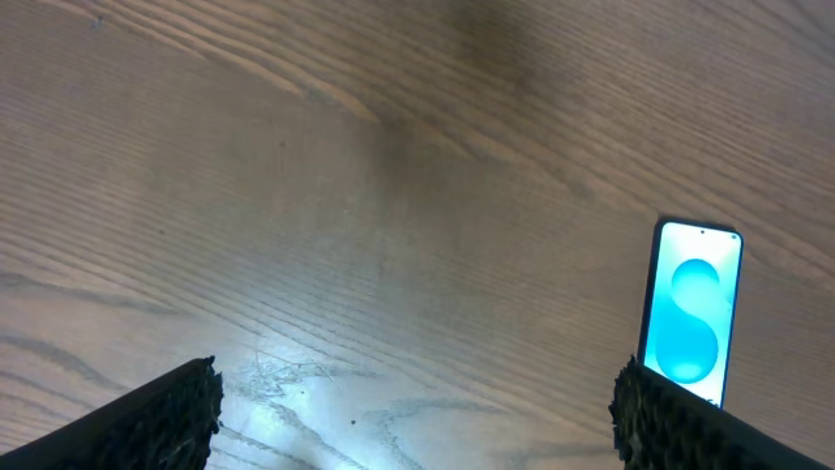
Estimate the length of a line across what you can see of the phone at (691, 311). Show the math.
True size ~ 7.5 cm
Opposite edges: (645, 306), (733, 317)
Apparent size = sqrt((733 - 645)**2 + (317 - 306)**2) = 89 px
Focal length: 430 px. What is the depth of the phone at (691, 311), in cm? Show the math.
Depth = focal length * true size / apparent size = 430 * 7.5 / 89 = 36.2 cm
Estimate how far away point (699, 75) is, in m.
0.360
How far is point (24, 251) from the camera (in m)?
0.296
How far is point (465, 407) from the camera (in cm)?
32.9
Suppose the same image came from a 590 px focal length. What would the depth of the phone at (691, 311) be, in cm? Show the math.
Depth = focal length * true size / apparent size = 590 * 7.5 / 89 = 49.7 cm
